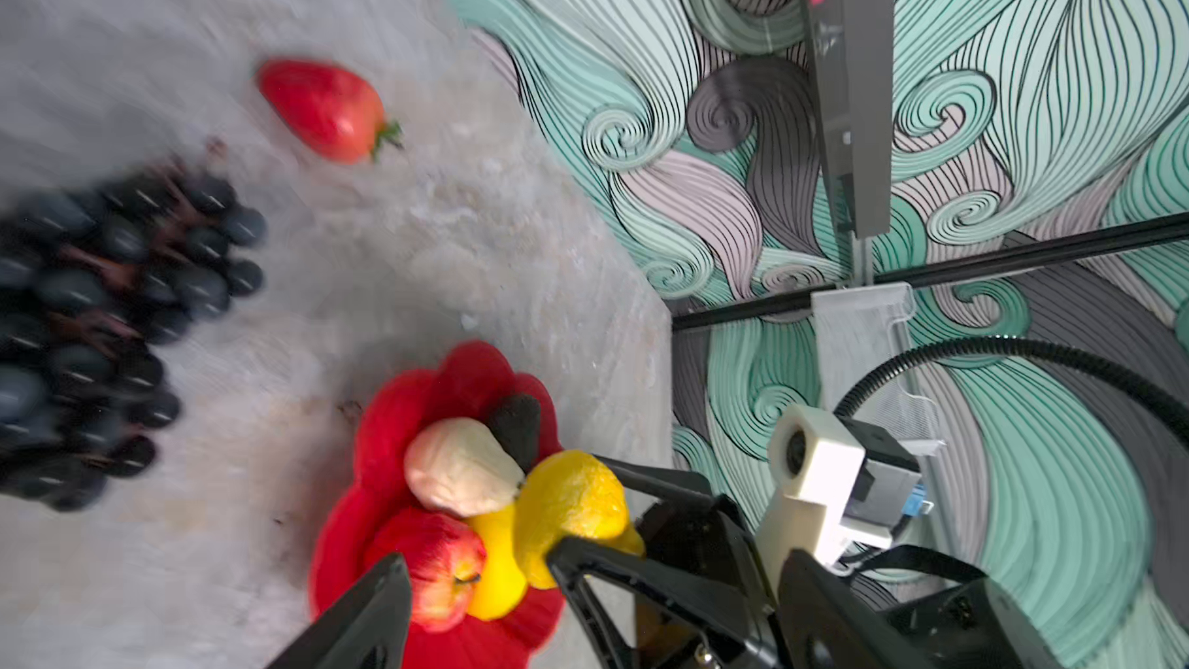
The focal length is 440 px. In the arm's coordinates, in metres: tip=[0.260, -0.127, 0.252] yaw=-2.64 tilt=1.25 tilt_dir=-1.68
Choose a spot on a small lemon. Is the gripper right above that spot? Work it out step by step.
Small lemon: at (571, 500)
Spot straight below the gripper: (138, 544)
Error right in the picture ≈ 0.066 m
Error up in the picture ≈ 0.015 m
Picture right, in the arm's axes = (cos(yaw), sin(yaw)) = (cos(-2.64), sin(-2.64)) = (-0.877, -0.481)
Picture up, in the arm's axes = (-sin(yaw), cos(yaw)) = (0.481, -0.877)
Move = error right × picture right + error up × picture up = 0.066 × (-0.877, -0.481) + 0.015 × (0.481, -0.877) = (-0.051, -0.045) m
Goal = tip + move = (0.260, -0.127) + (-0.051, -0.045) = (0.209, -0.172) m
Distance to move = √((-0.051)² + (-0.045)²) = 0.068 m
Lined up (within 0.02 m)? 0.068 ≥ 0.02, so no
